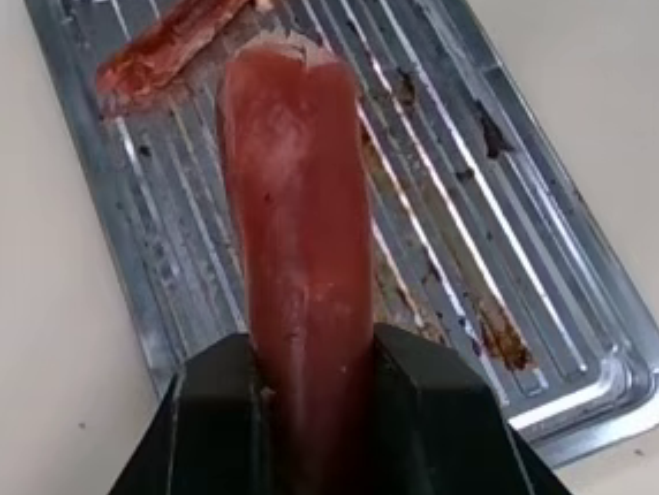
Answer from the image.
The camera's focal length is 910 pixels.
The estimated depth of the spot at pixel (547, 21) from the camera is 13 inches.
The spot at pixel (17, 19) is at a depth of 13 inches.
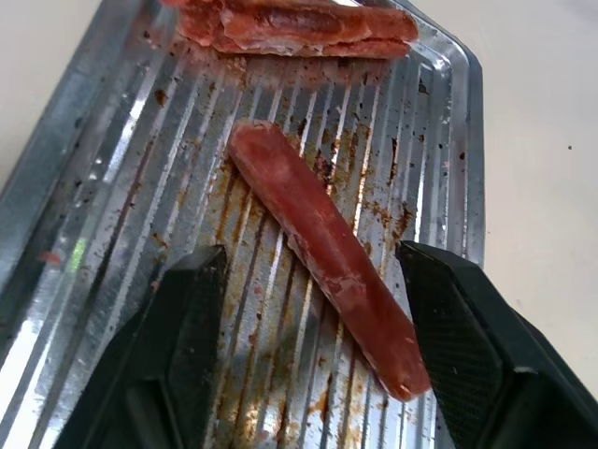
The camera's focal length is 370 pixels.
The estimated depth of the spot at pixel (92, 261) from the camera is 4 inches.
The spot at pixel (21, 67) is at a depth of 4 inches.
